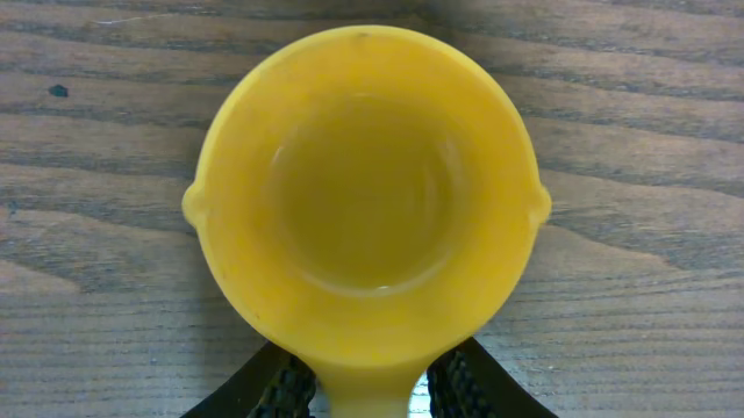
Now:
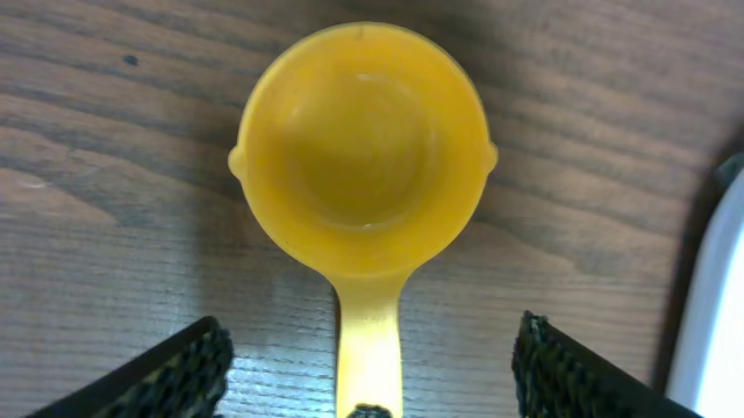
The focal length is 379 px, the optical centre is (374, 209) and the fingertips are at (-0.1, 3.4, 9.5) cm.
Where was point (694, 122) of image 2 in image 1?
out of view
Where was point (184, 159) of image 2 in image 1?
[145, 202]
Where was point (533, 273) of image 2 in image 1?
[608, 278]
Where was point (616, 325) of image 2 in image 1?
[735, 331]
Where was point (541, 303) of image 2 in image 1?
[624, 315]
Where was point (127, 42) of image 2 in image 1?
[50, 69]
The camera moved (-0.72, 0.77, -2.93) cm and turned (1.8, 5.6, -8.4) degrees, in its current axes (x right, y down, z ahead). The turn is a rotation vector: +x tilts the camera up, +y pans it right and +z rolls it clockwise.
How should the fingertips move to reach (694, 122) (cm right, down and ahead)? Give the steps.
In image 1: out of view, so can't triangulate
Depth by eye ≈ 14.5 cm
Right of the camera ≈ 12.4 cm
Down from the camera ≈ -3.4 cm
Offset = (right, down, depth) - fingertips = (12.4, -3.4, 14.5) - (-0.1, 3.4, 9.5) = (12.5, -6.8, 5.0) cm
Is that point where the fingertips would close? no
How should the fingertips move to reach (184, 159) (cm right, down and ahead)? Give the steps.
In image 1: (145, 202)
Lens distortion: small
With the camera's turn undone = (145, 202) rotated by (-1.8, -5.6, 8.4) degrees = (95, 175)
Parallax in x = 95 - 184 = -89 px
Pixels from centre = 95 - 374 = -279 px
Depth = (focal length · move right - pixels from centre · move ahead) / parallax = (379 · (-0.72) - (-279) · (-2.93)) / (-89) = (-272.88 - 817.47) / (-89) = -1090.35 / (-89) = 12.3 cm
Right of the camera = (x - centre x) · depth / focal length = (184 - 374) · 12.3 / 379 = -6.2 cm
Down from the camera = (y - centre y) · depth / focal length = (159 - 209) · 12.3 / 379 = -1.6 cm
Offset = (right, down, depth) - fingertips = (-6.2, -1.6, 12.3) - (-0.1, 3.4, 9.5) = (-6.1, -5.0, 2.8) cm
Is that point where the fingertips would close? no
